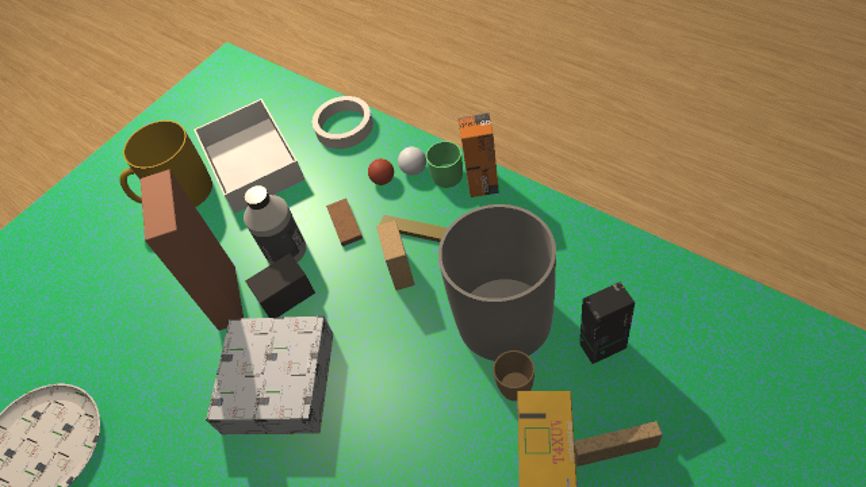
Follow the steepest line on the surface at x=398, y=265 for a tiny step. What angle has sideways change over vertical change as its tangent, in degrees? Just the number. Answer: 0
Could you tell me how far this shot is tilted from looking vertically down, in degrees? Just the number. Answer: 36
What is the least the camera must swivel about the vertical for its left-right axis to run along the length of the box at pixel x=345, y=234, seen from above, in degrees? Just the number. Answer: 69
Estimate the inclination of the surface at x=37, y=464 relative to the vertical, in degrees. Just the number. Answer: 90
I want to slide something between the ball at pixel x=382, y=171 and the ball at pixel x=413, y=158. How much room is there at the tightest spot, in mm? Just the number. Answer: 8
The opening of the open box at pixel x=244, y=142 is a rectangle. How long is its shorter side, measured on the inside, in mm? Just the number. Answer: 114
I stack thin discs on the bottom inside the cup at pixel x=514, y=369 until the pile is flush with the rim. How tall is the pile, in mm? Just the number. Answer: 48
